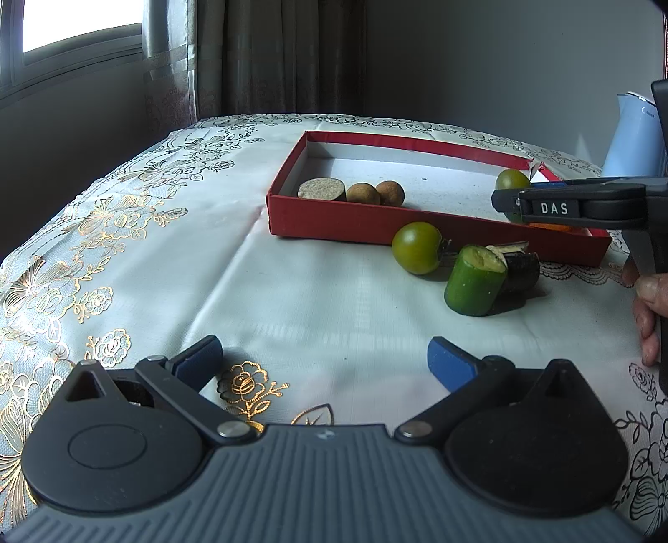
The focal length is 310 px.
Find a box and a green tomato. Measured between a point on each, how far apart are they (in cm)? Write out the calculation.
Box: at (449, 181), depth ≈ 32.7 cm
Green tomato: at (416, 244), depth ≈ 18.8 cm
Difference across the image ≈ 11.8 cm
Depth difference = 32.7 - 18.8 = 13.9 cm
Distance = √(difference across the image² + depth difference²) = √(11.8² + 13.9²) = 18.2 cm
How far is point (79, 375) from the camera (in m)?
0.071
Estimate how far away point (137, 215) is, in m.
0.262
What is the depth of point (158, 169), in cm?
36.0
